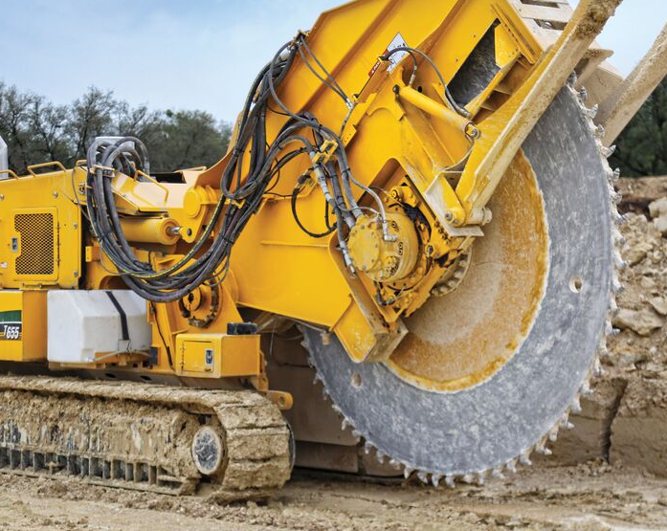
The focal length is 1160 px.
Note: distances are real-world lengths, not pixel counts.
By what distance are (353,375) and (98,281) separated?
7.37 feet

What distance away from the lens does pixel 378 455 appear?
25.1ft

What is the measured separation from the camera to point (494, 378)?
22.5ft

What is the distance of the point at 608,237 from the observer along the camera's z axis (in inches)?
246

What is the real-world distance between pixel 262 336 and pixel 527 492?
87.2 inches

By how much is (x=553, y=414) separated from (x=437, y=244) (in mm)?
1166

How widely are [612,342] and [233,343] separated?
3887mm

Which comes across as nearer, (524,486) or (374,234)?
(374,234)

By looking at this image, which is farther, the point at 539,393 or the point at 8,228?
the point at 8,228

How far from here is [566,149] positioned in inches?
255

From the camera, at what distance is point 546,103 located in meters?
6.33

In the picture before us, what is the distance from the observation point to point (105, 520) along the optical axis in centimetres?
712

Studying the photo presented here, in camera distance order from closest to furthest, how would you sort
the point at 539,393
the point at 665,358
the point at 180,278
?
the point at 539,393
the point at 180,278
the point at 665,358

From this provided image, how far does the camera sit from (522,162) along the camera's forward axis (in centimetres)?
669

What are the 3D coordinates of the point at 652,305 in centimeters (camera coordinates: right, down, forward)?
(281, 35, 1024)

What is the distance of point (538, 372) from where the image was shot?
6.61 meters

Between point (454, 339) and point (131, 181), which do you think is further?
point (131, 181)

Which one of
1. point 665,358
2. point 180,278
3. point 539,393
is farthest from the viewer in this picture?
point 665,358

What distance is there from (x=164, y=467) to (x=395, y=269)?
7.38ft

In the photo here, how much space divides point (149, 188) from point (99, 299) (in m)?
0.92

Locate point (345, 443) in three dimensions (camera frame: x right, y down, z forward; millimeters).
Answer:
(91, 1302, 8459)

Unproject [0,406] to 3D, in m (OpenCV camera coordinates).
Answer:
(-2.58, 1.09, 8.92)

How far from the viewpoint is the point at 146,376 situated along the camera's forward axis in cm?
860
